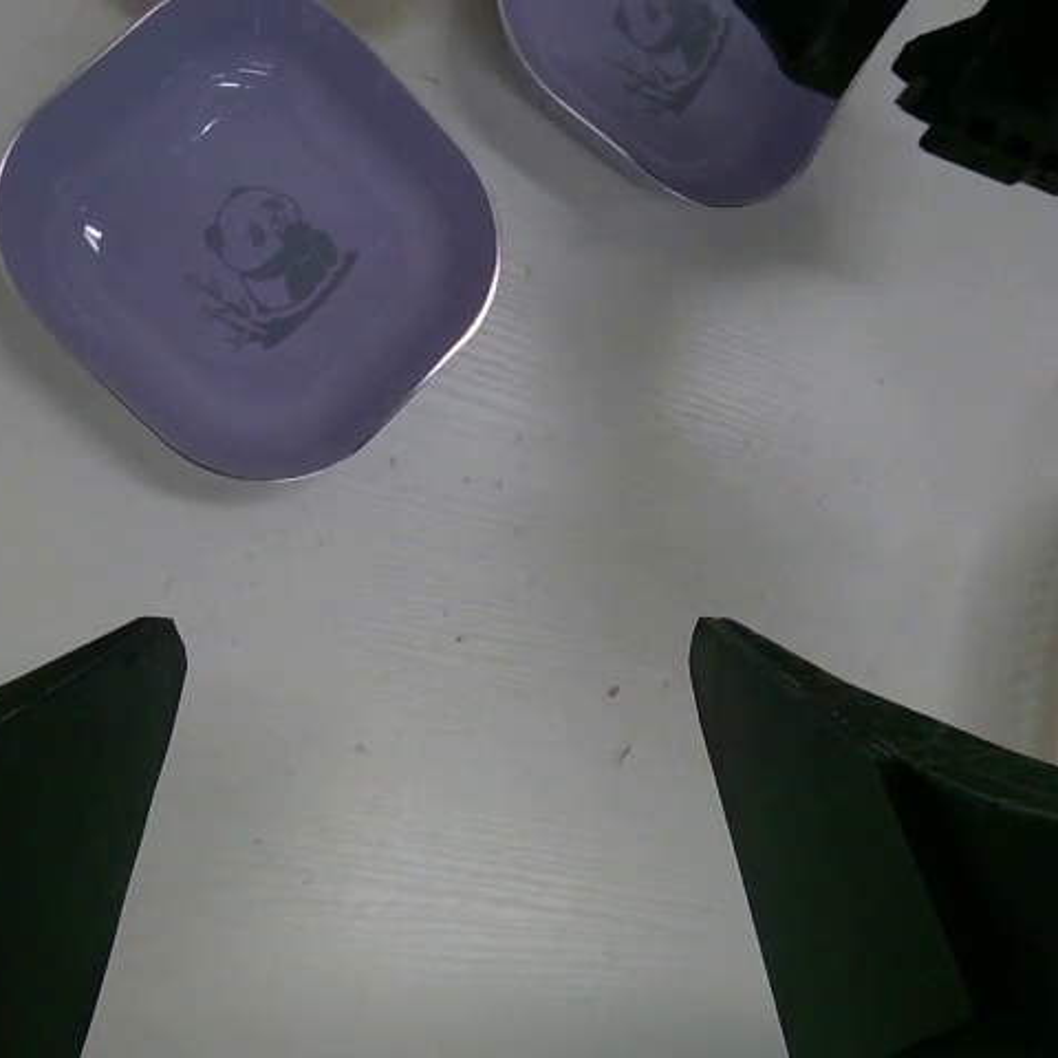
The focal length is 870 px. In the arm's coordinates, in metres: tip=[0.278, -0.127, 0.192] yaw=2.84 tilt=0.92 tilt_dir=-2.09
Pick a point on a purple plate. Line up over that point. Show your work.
Purple plate: at (236, 219)
Going straight down, the gripper lands at: (324, 586)
Gap right in the image ≈ -0.031 m
Gap up in the image ≈ 0.132 m
Image right, in the arm's axes = (cos(yaw), sin(yaw)) = (cos(2.84), sin(2.84)) = (-0.955, 0.297)
Image up, in the arm's axes = (-sin(yaw), cos(yaw)) = (-0.297, -0.955)
Move = gap right × image right + gap up × image up = -0.031 × (-0.955, 0.297) + 0.132 × (-0.297, -0.955) = (-0.010, -0.135) m
New position = tip + move = (0.278, -0.127) + (-0.010, -0.135) = (0.268, -0.262) m
Distance to move = √((-0.010)² + (-0.135)²) = 0.135 m
Already lined up (within 0.02 m)? 0.135 ≥ 0.02, so no
